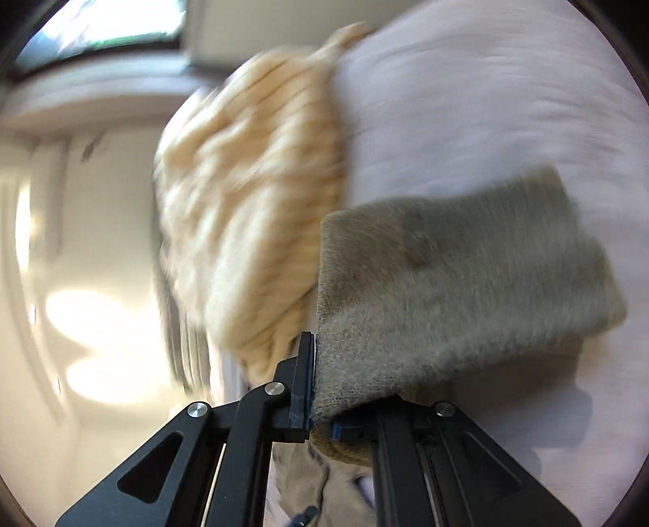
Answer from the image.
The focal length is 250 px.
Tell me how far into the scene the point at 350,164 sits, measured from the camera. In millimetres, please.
205 mm
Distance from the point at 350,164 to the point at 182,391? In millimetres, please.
2581 mm
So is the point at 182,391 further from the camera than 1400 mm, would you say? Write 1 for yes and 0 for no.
1
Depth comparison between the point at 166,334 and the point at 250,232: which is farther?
the point at 166,334
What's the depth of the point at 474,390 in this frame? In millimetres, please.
100 mm
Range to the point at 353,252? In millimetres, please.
138 mm
